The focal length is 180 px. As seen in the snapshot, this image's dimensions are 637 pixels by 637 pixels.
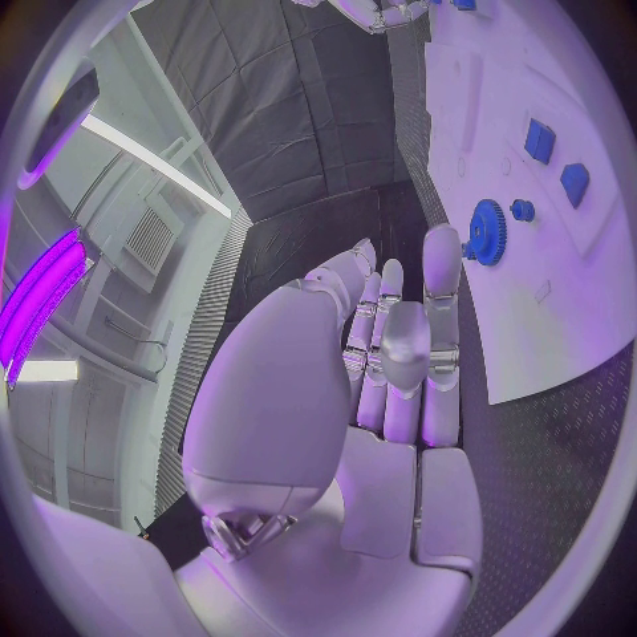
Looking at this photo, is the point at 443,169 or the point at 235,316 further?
the point at 235,316

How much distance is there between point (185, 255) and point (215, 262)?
1.876 ft

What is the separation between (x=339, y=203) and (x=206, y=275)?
1134 millimetres

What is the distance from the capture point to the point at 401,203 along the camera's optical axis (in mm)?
898

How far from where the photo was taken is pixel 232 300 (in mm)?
1089

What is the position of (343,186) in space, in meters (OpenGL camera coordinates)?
(0.143, 0.720, -1.082)

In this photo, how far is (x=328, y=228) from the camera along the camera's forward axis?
3.349 feet

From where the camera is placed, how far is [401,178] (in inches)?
38.57

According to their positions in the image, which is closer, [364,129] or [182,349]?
[364,129]

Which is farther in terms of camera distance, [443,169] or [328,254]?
[328,254]

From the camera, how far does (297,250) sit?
3.430ft

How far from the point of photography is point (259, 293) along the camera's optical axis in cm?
102.6

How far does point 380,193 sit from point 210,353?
1331mm

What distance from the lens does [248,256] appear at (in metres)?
1.203

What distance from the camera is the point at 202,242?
1.511 meters

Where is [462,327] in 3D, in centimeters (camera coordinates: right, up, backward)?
(23.3, -0.9, -24.5)

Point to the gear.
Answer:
(487, 232)

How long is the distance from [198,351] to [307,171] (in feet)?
3.932
